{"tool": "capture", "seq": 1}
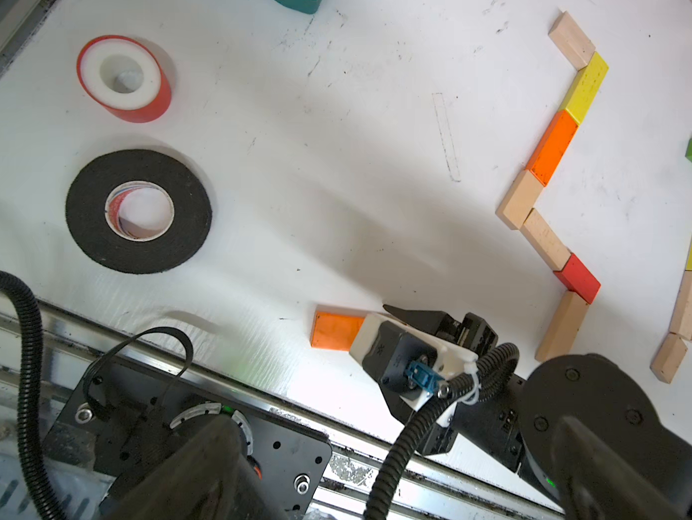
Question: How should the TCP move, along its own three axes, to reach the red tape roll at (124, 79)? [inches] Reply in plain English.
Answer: 7.9 inches to the left, 3.2 inches up and 8.2 inches forward, gripper frame.

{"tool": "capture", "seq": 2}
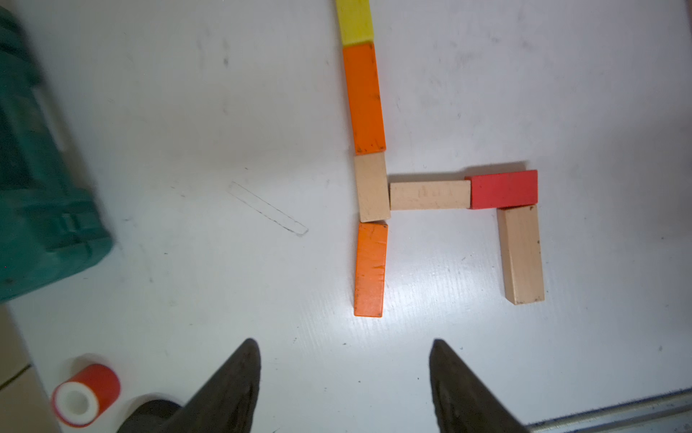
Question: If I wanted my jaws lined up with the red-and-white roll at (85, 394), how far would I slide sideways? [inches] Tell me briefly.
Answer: 10.4 inches to the left, more or less.

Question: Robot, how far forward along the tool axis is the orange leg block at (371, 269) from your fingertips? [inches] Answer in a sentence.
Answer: The orange leg block at (371, 269) is 4.9 inches ahead.

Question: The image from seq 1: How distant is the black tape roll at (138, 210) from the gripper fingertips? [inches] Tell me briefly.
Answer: Approximately 10.6 inches.

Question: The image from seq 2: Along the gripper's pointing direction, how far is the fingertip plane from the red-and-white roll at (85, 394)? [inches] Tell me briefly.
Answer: 3.2 inches or so.

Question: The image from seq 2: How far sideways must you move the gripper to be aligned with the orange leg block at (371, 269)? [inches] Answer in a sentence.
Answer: It's 1.0 inches to the right.

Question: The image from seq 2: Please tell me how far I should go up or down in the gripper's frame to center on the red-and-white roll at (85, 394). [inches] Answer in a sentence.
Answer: You need 6.9 inches down.

